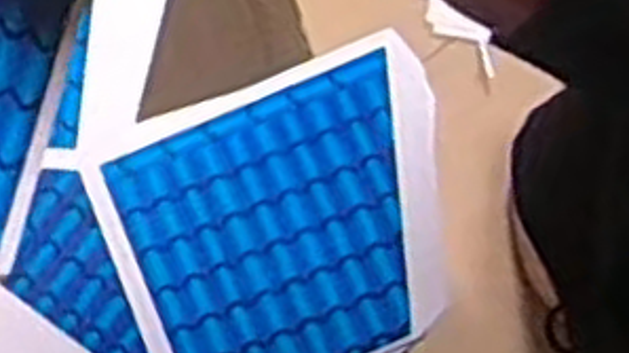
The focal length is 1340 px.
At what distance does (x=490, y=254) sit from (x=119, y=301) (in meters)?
0.365

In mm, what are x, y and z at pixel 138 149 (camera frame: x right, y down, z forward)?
(-69, -11, 526)

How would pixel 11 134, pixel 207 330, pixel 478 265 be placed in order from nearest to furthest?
1. pixel 11 134
2. pixel 207 330
3. pixel 478 265

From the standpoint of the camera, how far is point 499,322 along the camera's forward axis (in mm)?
832

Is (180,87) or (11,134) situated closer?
(11,134)

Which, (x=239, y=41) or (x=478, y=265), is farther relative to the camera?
(x=478, y=265)

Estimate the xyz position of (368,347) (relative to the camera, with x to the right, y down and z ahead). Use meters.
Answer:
(0.020, 0.065, 0.509)

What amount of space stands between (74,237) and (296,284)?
0.088 metres

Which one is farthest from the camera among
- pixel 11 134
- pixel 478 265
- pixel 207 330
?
pixel 478 265

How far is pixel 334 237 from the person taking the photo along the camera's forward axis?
0.518 m

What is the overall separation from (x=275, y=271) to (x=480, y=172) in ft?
1.103

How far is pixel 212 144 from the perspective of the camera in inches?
20.68

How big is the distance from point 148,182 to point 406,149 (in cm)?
10.1

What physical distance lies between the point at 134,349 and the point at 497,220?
365mm

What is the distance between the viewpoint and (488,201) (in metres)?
0.820

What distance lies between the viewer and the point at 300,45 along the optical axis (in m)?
0.537

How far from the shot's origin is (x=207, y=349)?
0.512 metres

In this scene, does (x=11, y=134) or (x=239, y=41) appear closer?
(x=11, y=134)

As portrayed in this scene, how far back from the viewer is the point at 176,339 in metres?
0.513

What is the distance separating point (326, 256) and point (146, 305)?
71 mm

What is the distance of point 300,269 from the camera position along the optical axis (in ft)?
1.691

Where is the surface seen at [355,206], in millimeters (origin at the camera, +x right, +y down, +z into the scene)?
(16, 11, 519)

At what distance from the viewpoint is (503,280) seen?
831 millimetres
